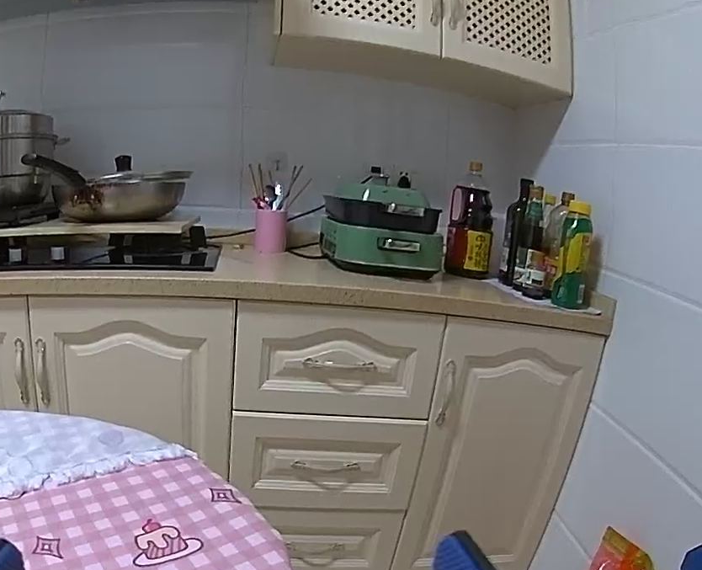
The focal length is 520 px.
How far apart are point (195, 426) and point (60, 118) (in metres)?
0.99

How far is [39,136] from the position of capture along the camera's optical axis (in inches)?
42.41

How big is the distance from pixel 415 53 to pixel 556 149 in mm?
464

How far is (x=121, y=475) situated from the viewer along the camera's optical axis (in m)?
0.41

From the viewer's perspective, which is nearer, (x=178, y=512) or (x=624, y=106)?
(x=178, y=512)

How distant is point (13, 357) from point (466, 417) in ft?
3.10

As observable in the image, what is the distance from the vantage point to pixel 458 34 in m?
1.16

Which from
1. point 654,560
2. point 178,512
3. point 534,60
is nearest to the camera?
point 178,512

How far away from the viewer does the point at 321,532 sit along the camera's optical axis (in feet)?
3.49

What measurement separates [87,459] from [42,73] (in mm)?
1326

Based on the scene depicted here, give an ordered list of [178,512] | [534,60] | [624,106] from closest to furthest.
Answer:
[178,512], [624,106], [534,60]

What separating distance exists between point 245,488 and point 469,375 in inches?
20.62

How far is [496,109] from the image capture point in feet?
4.99

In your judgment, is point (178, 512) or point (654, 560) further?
point (654, 560)

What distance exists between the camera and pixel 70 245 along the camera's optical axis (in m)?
1.07

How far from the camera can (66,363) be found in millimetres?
886

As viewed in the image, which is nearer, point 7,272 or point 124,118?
point 7,272

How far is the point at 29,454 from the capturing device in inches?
16.05

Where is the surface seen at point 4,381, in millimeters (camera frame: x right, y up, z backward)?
(-690, -172, -864)

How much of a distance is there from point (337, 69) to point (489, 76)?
0.42m

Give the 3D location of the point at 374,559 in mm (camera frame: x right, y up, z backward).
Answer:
(81, -635, -1110)

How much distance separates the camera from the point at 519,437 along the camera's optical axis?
3.619 feet

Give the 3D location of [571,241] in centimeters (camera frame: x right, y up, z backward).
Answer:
(49.0, 11.5, -108.0)
